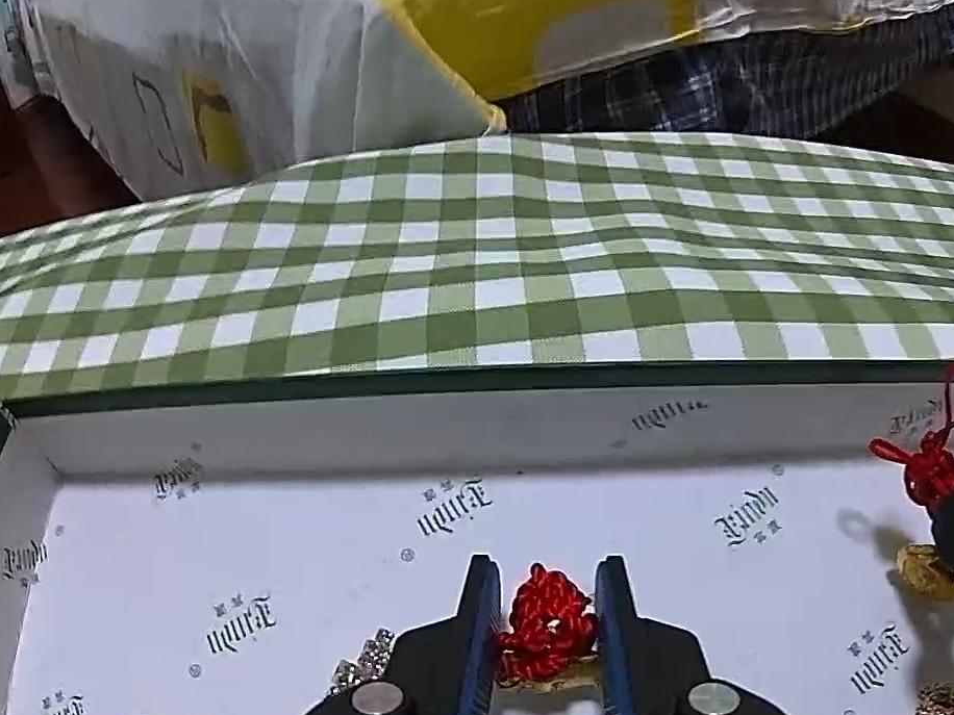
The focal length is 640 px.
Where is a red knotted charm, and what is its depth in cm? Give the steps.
Position in the image: (551, 628)
Edge pixels: (530, 681), (570, 581)
Size in the image = √((570 − 530)² + (681 − 581)²) = 108 px
True size ≈ 2.1 cm
Depth = focal length × true size / size in the image = 640 × 2.1 / 108 = 12.4 cm
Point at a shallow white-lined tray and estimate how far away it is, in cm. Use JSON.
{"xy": [186, 562], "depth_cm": 14.0}
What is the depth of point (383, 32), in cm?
23.5
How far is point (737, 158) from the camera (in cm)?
28.7
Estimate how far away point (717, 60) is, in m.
0.385
